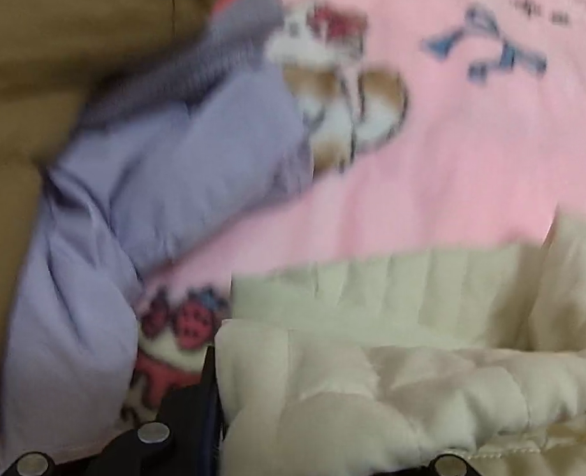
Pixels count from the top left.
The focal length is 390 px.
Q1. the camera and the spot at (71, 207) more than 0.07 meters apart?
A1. Yes

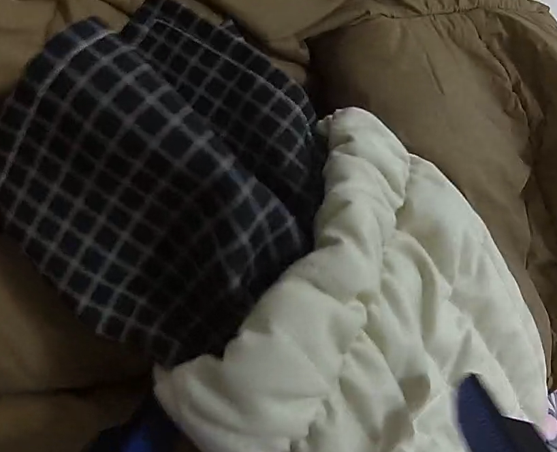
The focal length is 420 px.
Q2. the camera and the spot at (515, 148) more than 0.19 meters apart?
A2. Yes

